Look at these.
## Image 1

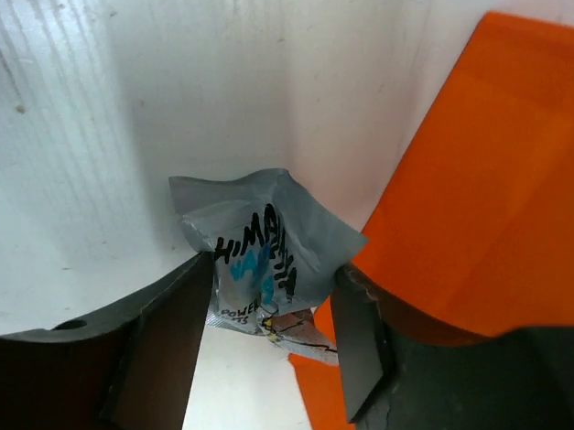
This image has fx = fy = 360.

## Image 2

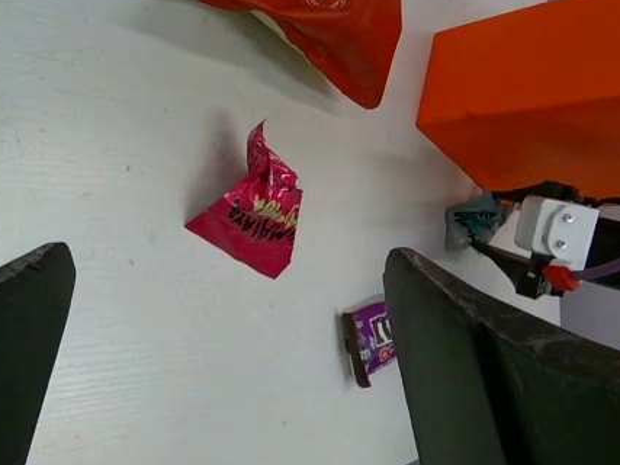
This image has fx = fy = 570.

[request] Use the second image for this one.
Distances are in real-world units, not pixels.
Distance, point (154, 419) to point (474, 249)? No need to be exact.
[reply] Best guess: 38 cm.
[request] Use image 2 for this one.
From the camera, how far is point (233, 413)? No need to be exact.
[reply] Approximately 39 cm.
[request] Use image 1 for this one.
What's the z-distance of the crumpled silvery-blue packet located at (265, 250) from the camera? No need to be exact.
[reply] The depth is 14 cm.
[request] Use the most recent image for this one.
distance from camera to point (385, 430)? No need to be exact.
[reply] The camera is 52 cm from point (385, 430).
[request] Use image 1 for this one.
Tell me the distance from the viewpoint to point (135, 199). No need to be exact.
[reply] Estimated at 13 cm.
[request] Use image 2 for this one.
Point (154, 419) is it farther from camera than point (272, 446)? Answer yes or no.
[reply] no
